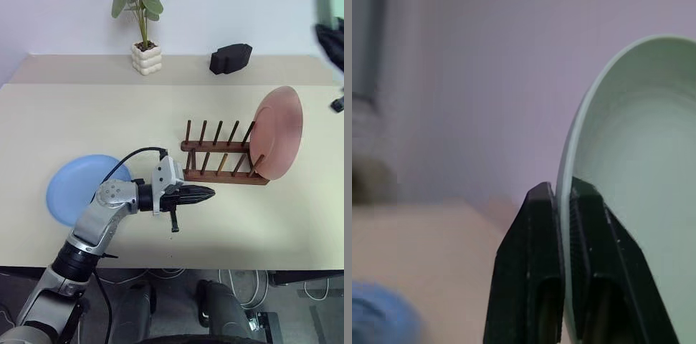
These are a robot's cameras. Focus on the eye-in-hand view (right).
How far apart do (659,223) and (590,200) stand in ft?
0.24

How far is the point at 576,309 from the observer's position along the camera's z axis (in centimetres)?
6.8

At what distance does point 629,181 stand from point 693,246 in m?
0.05

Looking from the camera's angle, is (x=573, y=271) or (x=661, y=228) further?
(x=661, y=228)

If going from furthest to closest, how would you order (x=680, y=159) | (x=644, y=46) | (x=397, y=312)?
1. (x=397, y=312)
2. (x=680, y=159)
3. (x=644, y=46)

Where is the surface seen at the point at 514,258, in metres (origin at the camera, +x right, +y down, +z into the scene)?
(-0.002, 0.020, 0.065)

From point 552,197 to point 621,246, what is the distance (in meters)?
0.02

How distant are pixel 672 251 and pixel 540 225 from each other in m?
0.10

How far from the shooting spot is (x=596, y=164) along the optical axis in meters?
0.12

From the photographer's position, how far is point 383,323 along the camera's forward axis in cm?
41.5

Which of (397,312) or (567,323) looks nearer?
(567,323)

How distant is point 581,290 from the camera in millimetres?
65

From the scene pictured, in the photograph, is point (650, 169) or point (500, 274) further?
point (650, 169)

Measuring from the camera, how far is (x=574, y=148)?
0.08 m

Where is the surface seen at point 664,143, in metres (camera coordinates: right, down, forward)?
(0.070, -0.014, 0.140)

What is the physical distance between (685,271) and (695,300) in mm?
15

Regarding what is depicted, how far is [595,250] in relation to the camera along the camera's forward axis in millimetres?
64

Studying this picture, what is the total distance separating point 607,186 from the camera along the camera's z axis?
118mm

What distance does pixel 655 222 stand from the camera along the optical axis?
12.8 cm

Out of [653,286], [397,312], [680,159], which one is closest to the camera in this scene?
[653,286]

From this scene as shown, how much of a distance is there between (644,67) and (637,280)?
0.10 meters

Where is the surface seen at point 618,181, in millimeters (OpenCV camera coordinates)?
(41, 4, 122)

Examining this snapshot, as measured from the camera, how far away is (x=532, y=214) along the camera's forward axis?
7.1cm
